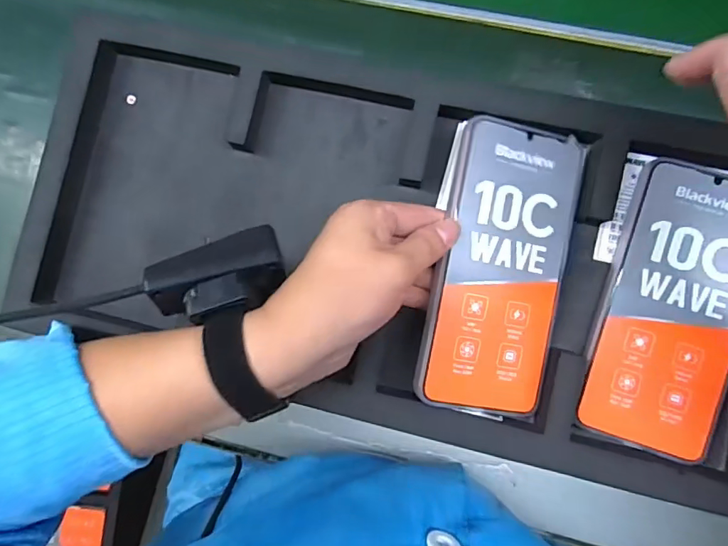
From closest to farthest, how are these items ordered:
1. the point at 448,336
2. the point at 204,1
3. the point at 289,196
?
1. the point at 448,336
2. the point at 289,196
3. the point at 204,1

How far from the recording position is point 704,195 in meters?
0.303

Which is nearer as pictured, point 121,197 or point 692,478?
point 692,478

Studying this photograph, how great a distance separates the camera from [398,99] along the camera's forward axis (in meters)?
0.306

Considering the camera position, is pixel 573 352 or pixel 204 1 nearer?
pixel 573 352

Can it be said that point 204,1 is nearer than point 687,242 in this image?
No

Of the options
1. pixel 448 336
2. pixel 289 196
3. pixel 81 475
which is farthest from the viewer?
pixel 289 196

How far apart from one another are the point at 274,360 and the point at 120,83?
0.245m

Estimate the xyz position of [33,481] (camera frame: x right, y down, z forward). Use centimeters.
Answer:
(-14.9, 9.3, 22.0)

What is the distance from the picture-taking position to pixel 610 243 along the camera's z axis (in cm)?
32.0

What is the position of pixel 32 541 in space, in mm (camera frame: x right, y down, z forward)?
(-166, 134, 246)

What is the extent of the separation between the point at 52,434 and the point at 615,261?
32.2cm

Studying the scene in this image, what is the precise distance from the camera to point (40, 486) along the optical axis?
0.730ft

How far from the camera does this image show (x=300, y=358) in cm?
23.0

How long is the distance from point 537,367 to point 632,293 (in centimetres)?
7.3

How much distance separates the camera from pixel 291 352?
229 mm

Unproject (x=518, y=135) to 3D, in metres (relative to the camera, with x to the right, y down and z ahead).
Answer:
(0.093, -0.084, 0.295)

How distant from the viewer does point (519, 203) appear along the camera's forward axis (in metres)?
0.298

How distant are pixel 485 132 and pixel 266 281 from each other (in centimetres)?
15.5

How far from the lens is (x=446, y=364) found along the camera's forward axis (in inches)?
11.53

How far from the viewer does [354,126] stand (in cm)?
32.8

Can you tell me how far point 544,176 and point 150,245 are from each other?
0.860 feet
